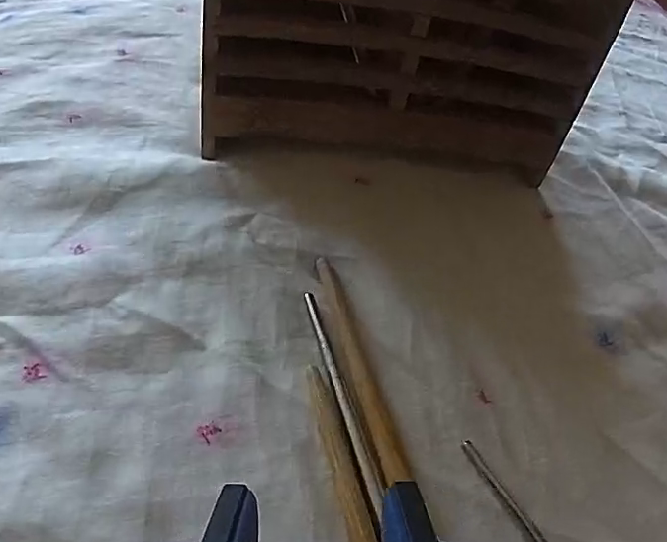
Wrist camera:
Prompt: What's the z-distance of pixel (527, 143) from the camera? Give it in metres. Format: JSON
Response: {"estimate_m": 0.232}

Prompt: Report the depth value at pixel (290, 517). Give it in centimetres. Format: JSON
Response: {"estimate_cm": 13.5}

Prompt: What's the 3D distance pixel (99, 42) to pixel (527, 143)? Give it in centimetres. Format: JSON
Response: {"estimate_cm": 20.1}

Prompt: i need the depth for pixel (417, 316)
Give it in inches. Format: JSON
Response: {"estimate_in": 7.3}

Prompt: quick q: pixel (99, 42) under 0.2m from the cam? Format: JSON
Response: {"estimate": false}

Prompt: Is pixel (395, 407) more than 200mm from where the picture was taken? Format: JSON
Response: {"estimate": false}

